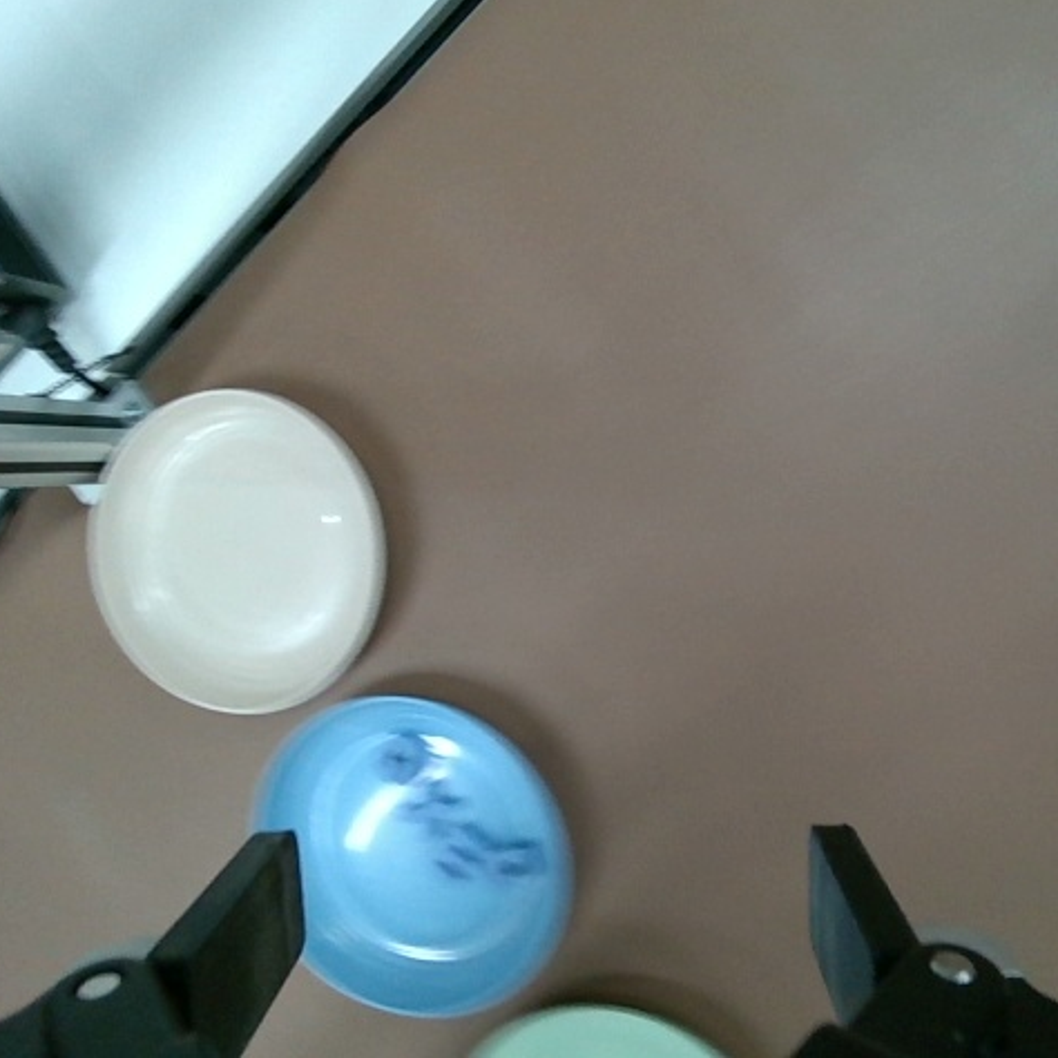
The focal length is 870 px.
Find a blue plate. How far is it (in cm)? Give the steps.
Position in the image: (436, 855)
Edges: (362, 700), (477, 1007)
Apparent span = sqrt((477 - 362)^2 + (1007 - 700)^2) = 328 px
Physical span: about 19.7 cm
Depth = focal length * physical span / apparent span = 870 * 19.7 / 328 = 52.3 cm
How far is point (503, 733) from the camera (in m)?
0.517
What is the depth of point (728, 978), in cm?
50.3
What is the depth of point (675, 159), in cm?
46.8
